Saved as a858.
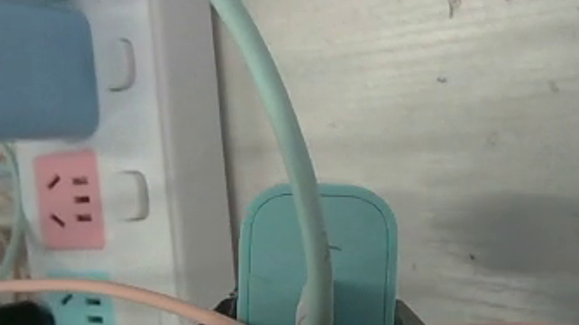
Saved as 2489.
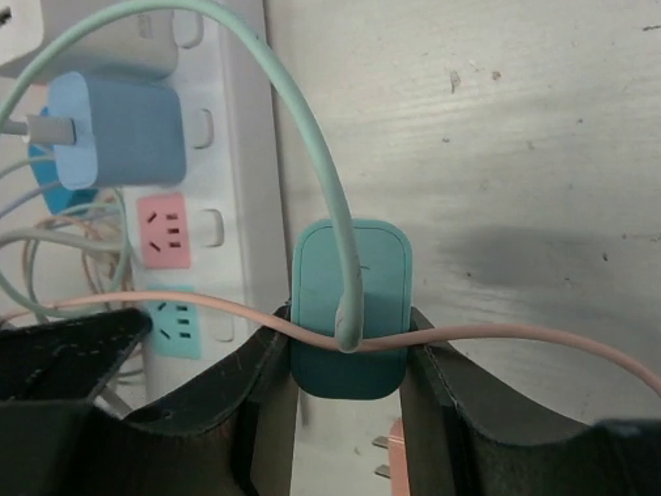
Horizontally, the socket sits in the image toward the left.
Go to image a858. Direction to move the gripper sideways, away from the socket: right.
